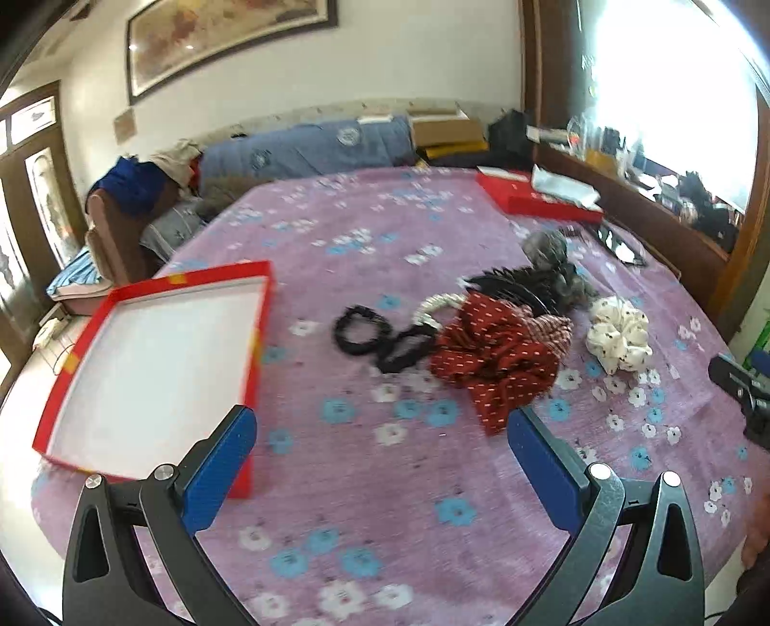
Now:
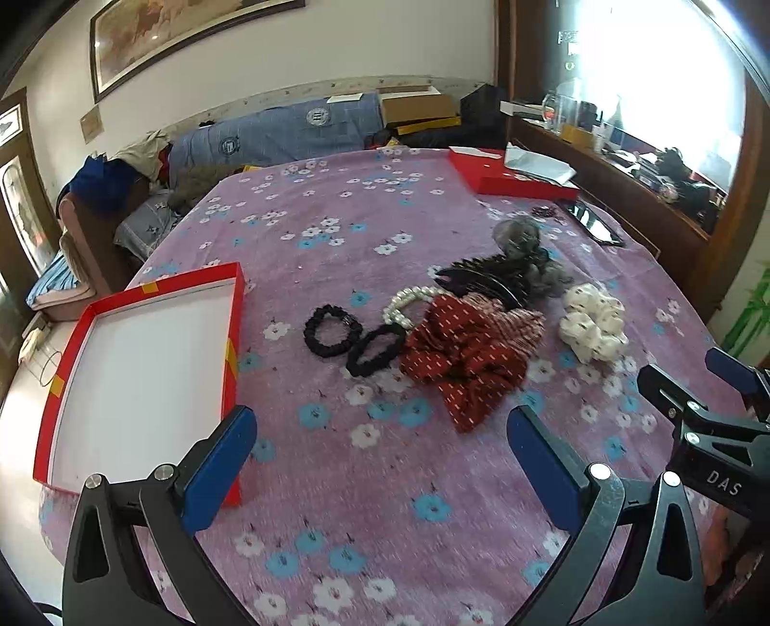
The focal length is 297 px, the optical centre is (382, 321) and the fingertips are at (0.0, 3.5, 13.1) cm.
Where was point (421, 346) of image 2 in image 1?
[452, 345]
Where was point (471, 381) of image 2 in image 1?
[502, 379]
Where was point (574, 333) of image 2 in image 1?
[601, 342]
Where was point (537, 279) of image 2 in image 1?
[565, 289]
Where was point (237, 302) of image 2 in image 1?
[264, 298]
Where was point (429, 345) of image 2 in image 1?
[460, 345]
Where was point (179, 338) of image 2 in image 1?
[203, 329]
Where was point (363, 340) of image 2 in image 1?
[392, 340]
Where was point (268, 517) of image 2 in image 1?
[278, 512]
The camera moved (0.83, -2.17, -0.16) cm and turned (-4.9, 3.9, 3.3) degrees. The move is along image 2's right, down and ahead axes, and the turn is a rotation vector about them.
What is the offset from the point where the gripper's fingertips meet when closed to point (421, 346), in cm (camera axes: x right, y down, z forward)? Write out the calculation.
In image 1: (452, 345)
Lens distortion: small
With the camera's turn undone = (452, 345) rotated by (4.9, -3.9, -3.3) degrees = (431, 316)
Disparity in y = 316 − 346 = -30 px
Pixels from centre = 316 − 321 = -5 px
Depth = (focal length × move down − pixels from centre × move ahead) / disparity = (297 × (-2.17) − (-5) × (-0.16)) / (-30) = (-644.49 − 0.8) / (-30) = -645.29 / (-30) = 21.5 cm
Right of the camera = (x − centre x) × depth / focal length = (421 − 382) × 21.5 / 297 = 2.8 cm
Down from the camera = (y − centre y) × depth / focal length = (346 − 321) × 21.5 / 297 = 1.8 cm
From the fingertips = (right, down, depth) − fingertips = (2.8, 1.8, 21.5) − (0.0, 3.5, 13.1) = (2.8, -1.7, 8.4) cm
Between the fingers? no
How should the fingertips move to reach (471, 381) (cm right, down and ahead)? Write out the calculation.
In image 1: (502, 379)
Lens distortion: small
With the camera's turn undone = (502, 379) rotated by (4.9, -3.9, -3.3) degrees = (480, 346)
Disparity in y = 346 − 381 = -35 px
Pixels from centre = 346 − 321 = 25 px
Depth = (focal length × move down − pixels from centre × move ahead) / disparity = (297 × (-2.17) − 25 × (-0.16)) / (-35) = (-644.49 − (-4)) / (-35) = -640.49 / (-35) = 18.3 cm
Right of the camera ≈ 5.7 cm
Down from the camera ≈ 3.8 cm
From the fingertips = (right, down, depth) − fingertips = (5.7, 3.8, 18.3) − (0.0, 3.5, 13.1) = (5.7, 0.3, 5.2) cm
Between the fingers? no
